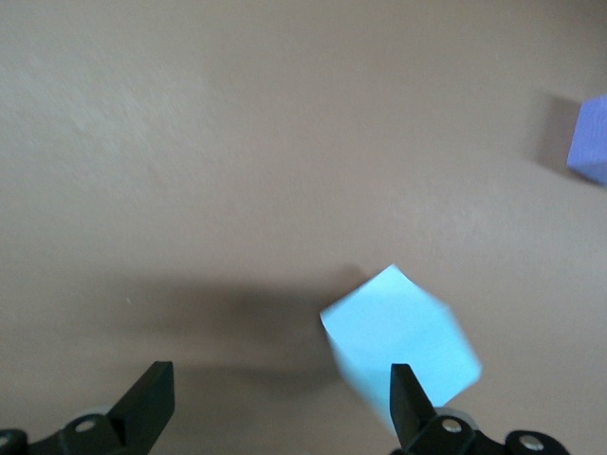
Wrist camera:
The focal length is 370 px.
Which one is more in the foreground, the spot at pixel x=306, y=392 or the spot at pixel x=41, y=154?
spot at pixel x=41, y=154

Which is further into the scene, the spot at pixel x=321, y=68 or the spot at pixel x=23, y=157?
spot at pixel x=321, y=68

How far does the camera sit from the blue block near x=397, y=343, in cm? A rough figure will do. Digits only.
22

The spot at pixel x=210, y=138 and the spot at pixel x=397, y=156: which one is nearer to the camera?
spot at pixel x=210, y=138

